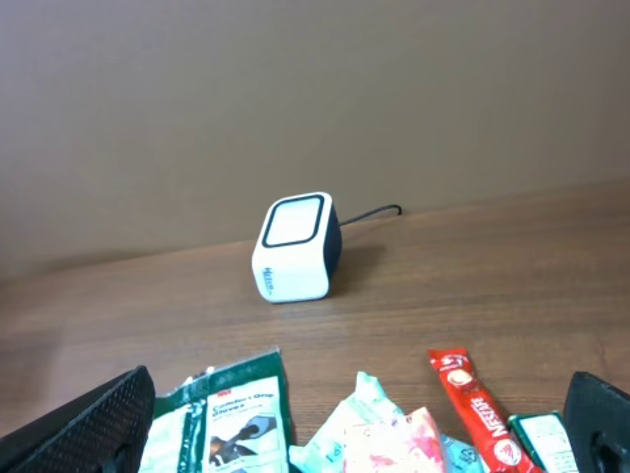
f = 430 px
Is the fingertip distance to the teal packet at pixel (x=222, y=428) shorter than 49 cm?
Yes
